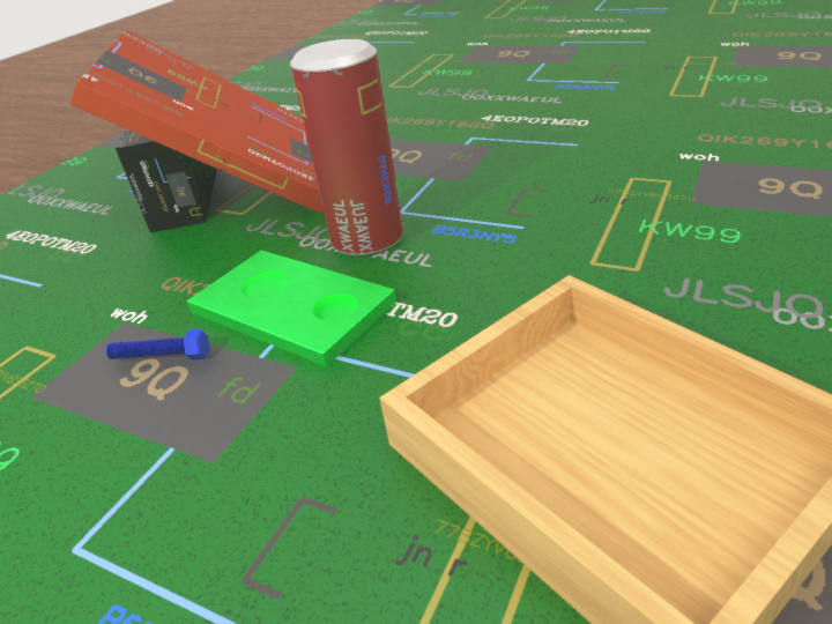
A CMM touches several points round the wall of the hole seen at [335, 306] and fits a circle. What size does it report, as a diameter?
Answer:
2.7 cm
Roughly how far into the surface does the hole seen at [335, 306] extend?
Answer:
0.5 cm
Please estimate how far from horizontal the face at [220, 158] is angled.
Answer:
90°
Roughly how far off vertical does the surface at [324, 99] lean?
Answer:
0°
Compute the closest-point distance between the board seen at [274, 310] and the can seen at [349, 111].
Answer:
2.7 cm
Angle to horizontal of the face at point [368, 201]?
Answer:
90°
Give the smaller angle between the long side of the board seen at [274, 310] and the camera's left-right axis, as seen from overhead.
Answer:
34°
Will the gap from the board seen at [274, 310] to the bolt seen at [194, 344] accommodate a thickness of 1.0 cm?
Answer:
yes
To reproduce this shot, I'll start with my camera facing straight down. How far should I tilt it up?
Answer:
54°
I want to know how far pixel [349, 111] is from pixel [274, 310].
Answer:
12.9 cm
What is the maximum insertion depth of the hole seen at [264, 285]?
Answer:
0.3 cm
